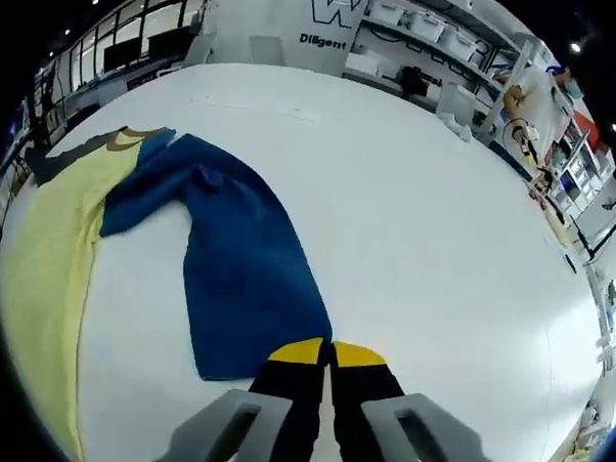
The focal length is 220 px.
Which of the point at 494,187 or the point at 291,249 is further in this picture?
the point at 494,187

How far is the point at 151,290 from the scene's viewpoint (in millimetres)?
122

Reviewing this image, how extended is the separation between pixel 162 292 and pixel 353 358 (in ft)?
0.434

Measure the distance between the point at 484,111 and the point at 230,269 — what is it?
2724 mm

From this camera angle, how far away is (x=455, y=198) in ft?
0.917

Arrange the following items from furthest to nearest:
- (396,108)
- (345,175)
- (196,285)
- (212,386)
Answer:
1. (396,108)
2. (345,175)
3. (196,285)
4. (212,386)

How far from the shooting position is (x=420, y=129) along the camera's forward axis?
471 millimetres

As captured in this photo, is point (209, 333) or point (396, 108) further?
point (396, 108)

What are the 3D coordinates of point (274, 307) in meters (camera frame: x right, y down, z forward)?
(-0.021, 0.047, 0.127)

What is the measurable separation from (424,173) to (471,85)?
8.862 feet

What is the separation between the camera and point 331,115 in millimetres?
373

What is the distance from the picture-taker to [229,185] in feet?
0.578

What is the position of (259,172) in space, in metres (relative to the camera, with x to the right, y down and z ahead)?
(-0.052, -0.062, 0.220)

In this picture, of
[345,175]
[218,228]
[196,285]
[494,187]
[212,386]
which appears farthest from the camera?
[494,187]

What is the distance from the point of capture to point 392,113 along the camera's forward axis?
0.500 m

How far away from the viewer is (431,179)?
0.294 meters

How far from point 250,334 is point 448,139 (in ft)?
2.258

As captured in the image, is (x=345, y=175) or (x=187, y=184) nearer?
(x=187, y=184)

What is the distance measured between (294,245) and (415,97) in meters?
2.024

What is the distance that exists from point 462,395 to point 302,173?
0.269 m

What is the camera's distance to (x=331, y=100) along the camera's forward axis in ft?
1.458

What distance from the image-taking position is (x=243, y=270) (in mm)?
136

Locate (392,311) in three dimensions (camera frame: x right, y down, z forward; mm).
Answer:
(64, 61, 147)
